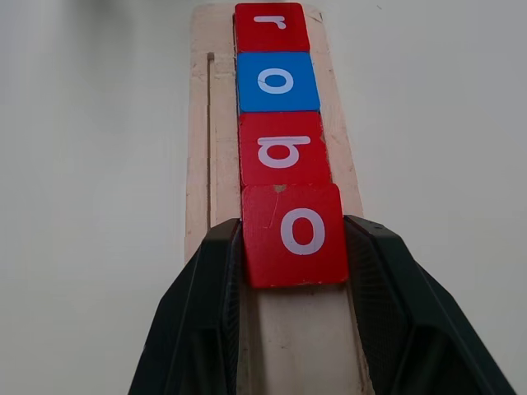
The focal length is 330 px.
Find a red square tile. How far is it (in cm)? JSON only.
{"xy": [293, 222], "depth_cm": 9.2}
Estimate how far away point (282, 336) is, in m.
0.09
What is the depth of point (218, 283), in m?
0.07
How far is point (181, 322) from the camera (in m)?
0.06
